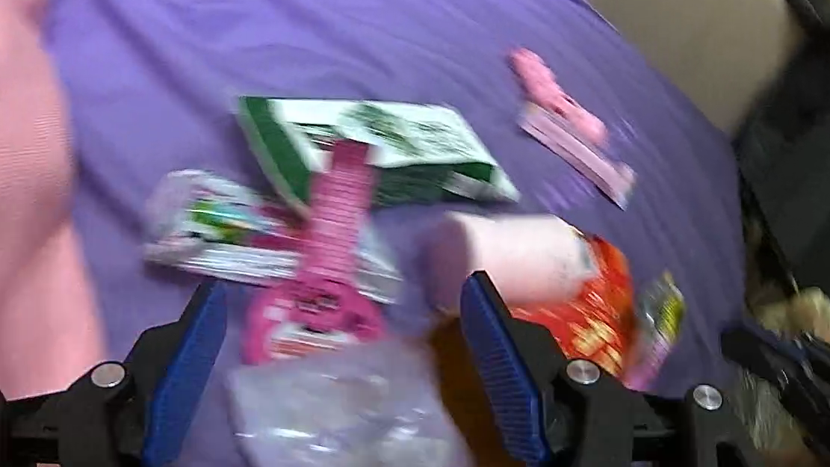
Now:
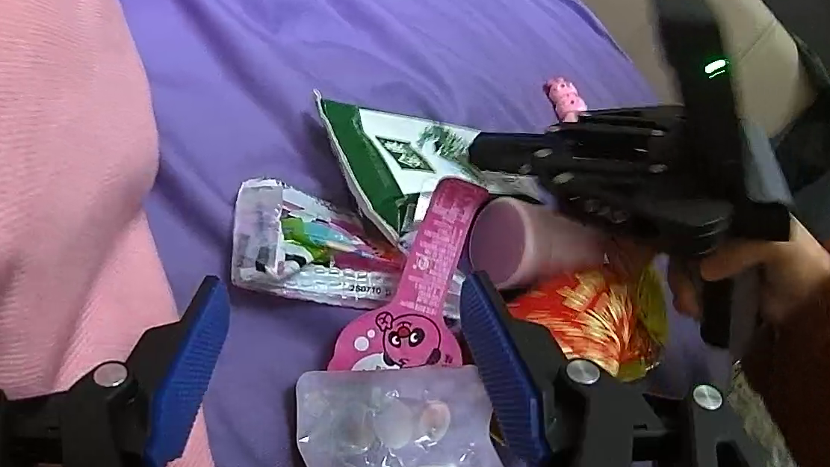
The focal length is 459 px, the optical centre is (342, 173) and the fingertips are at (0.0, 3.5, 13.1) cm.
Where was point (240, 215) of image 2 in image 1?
[154, 203]
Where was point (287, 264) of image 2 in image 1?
[189, 239]
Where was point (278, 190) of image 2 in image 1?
[191, 179]
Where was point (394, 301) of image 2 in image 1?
[303, 269]
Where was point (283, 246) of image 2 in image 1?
[186, 227]
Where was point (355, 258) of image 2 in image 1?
[271, 238]
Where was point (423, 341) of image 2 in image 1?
[338, 305]
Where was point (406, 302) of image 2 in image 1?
[315, 269]
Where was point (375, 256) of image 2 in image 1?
[290, 235]
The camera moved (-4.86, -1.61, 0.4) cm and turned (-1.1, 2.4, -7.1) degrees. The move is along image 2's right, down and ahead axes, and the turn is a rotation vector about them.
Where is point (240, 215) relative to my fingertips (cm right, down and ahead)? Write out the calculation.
Match in image 1: (154, 203)
Lens distortion: too large to triangulate
Depth by eye ≈ 17.8 cm
Right of the camera = (x − centre x) × depth ÷ focal length = (240 − 342) × 17.8 ÷ 459 = -4.0 cm
Down from the camera = (y − centre y) × depth ÷ focal length = (215 − 173) × 17.8 ÷ 459 = 1.6 cm
From the fingertips = (right, down, depth) − fingertips = (-4.0, 1.6, 17.8) − (0.0, 3.5, 13.1) = (-4.0, -1.9, 4.7) cm
Between the fingers? no
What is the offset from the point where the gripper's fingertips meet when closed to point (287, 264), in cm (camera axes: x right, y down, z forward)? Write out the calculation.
Match in image 1: (189, 239)
Lens distortion: small
With the camera's turn undone = (189, 239) rotated by (1.1, -2.4, 7.1) degrees = (161, 210)
Shift in x = 161 − 287 = -126 px
Pixels from centre = 161 − 342 = -181 px
Depth = (focal length × move right − pixels from centre × move ahead) ÷ shift = (459 × (-4.86) − (-181) × 0.4) ÷ (-126) = (-2230.74 − (-72.4)) ÷ (-126) = -2158.34 ÷ (-126) = 17.1 cm
Right of the camera = (x − centre x) × depth ÷ focal length = (287 − 342) × 17.1 ÷ 459 = -2.0 cm
Down from the camera = (y − centre y) × depth ÷ focal length = (264 − 173) × 17.1 ÷ 459 = 3.4 cm
From the fingertips = (right, down, depth) − fingertips = (-2.0, 3.4, 17.1) − (0.0, 3.5, 13.1) = (-2.0, -0.1, 4.0) cm
Between the fingers? no
